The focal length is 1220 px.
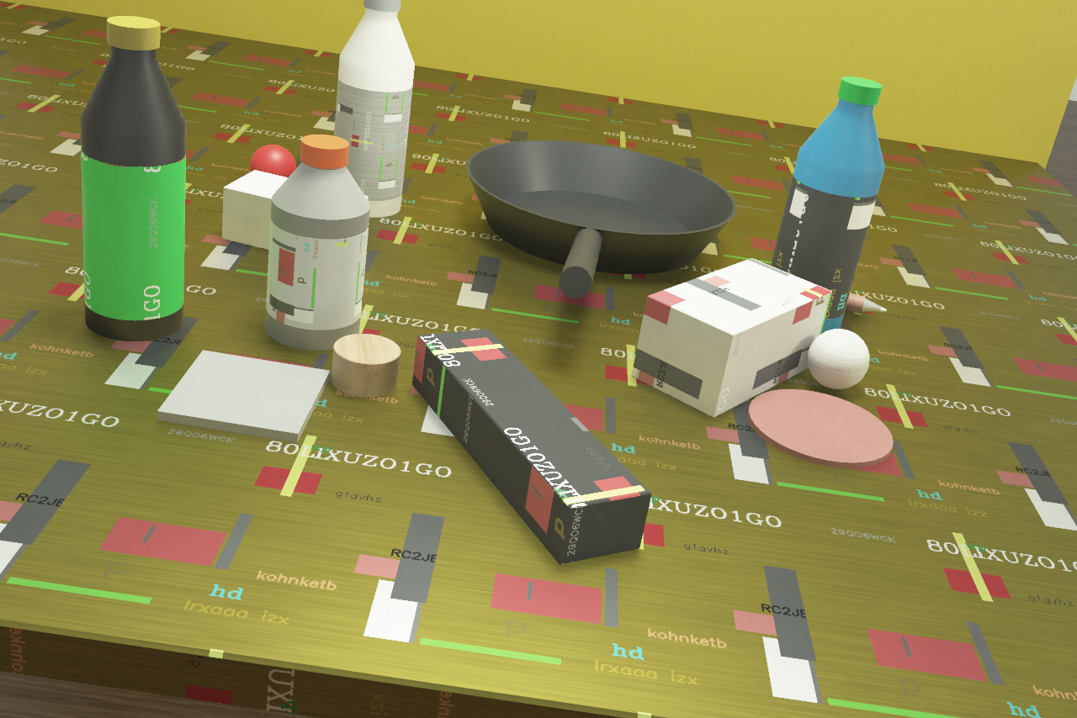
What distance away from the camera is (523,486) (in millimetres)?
658

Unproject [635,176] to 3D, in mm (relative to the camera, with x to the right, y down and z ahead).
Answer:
(93, -175, 1169)

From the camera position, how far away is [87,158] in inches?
29.00

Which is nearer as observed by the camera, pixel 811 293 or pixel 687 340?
pixel 687 340

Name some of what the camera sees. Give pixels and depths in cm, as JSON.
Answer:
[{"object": "ball", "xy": [273, 161], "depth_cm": 103.9}, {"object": "bottle", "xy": [133, 191], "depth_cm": 73.8}]

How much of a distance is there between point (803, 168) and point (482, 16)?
28.13 inches

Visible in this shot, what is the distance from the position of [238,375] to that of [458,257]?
28.2 cm

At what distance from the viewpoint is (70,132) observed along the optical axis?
1.126 m

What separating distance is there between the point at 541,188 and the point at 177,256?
454 millimetres

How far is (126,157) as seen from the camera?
72.8 cm

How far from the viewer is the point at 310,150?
30.15 inches

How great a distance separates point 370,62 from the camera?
98.3 cm

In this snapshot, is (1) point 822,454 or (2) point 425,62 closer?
(1) point 822,454

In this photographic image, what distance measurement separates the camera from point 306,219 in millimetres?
767

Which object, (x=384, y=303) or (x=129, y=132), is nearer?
(x=129, y=132)

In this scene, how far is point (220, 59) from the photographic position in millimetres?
1433

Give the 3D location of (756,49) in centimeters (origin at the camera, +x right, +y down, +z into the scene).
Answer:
(26.9, -38.4, 151.0)

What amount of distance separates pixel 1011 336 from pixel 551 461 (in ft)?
1.733
